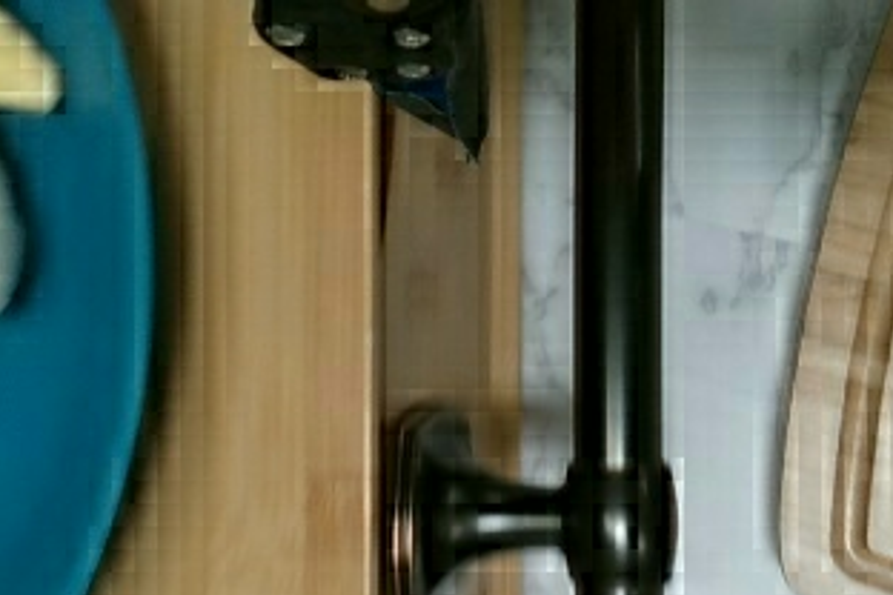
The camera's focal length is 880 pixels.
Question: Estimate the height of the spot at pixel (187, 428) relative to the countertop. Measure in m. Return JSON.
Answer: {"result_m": 0.128}

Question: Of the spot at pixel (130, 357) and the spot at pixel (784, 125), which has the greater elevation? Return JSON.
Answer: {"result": "spot at pixel (130, 357)"}

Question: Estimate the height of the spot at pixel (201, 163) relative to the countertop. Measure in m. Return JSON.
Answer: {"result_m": 0.127}

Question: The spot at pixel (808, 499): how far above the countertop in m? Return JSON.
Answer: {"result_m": 0.018}

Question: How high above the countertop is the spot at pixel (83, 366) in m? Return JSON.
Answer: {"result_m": 0.136}

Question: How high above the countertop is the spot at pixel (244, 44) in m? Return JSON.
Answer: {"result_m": 0.127}

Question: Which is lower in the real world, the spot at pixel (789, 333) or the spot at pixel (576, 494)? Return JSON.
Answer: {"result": "spot at pixel (789, 333)"}

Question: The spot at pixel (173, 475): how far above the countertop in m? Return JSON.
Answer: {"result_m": 0.128}

